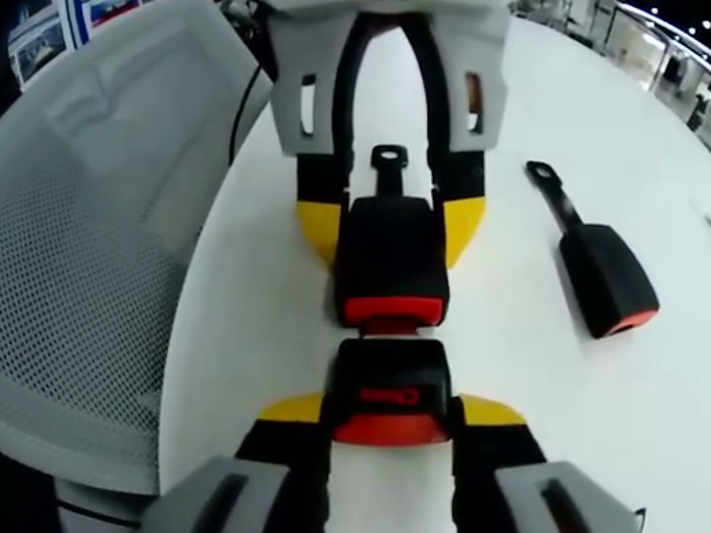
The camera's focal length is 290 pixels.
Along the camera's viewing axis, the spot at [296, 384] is 13.0 centimetres out.
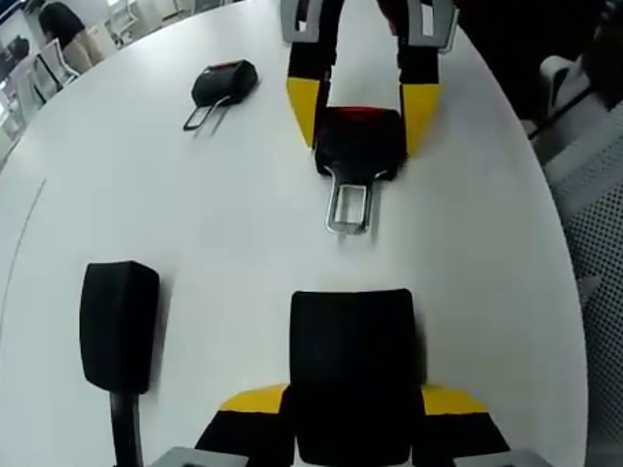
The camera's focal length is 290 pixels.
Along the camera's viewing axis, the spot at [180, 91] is 26.1 centimetres out.
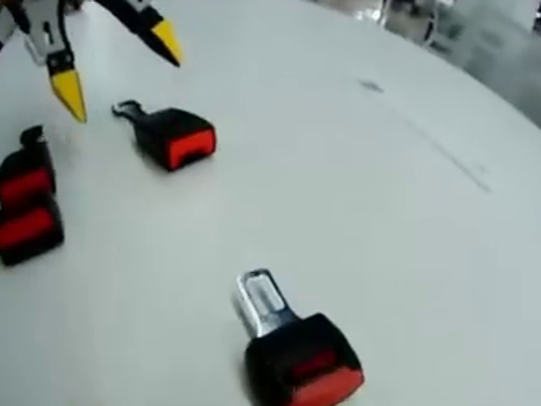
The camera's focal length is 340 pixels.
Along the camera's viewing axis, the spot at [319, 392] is 13.9 centimetres out.
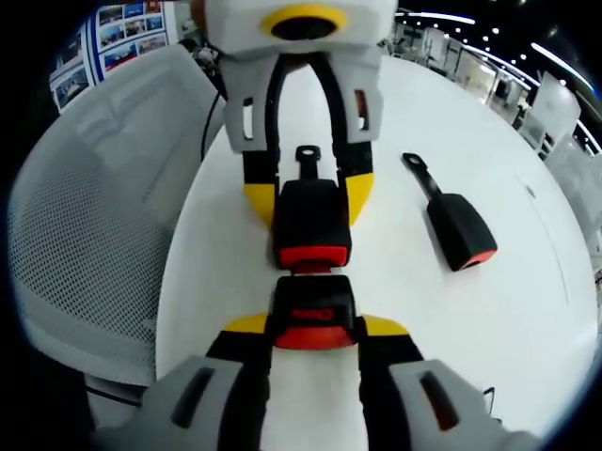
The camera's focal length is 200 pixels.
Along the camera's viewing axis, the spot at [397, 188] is 18.7 centimetres out.
